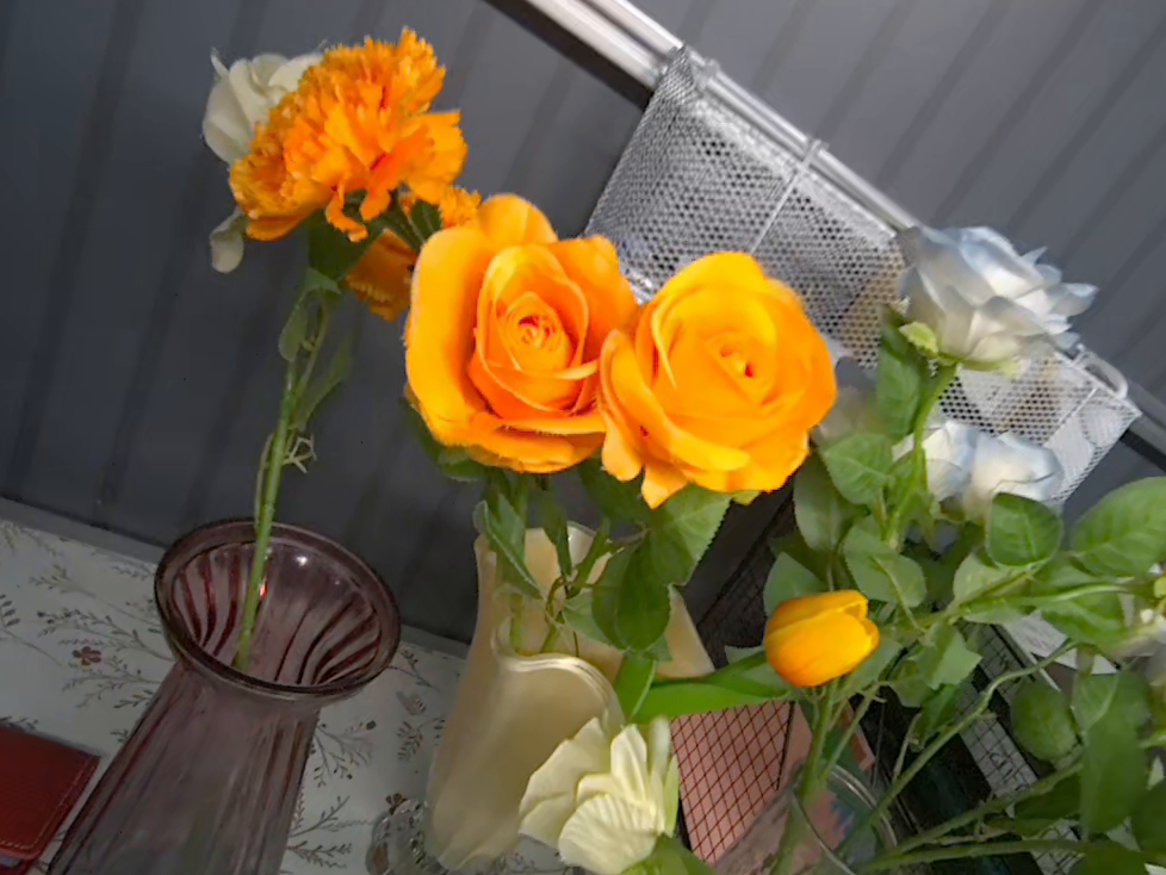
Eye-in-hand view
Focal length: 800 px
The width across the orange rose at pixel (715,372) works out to 7 centimeters.
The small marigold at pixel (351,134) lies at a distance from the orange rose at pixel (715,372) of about 12 centimeters.
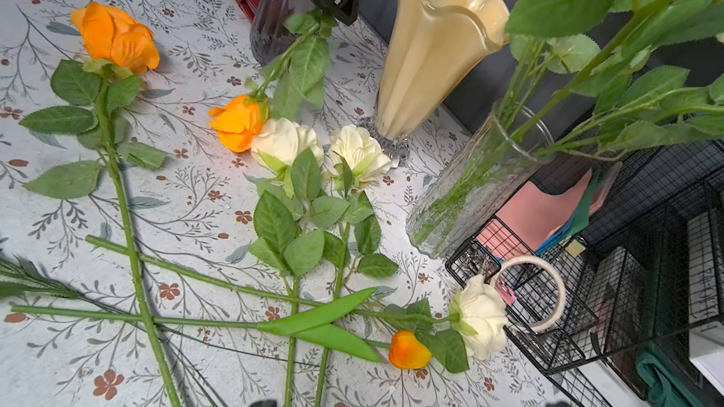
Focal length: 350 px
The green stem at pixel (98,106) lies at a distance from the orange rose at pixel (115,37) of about 8 centimeters.
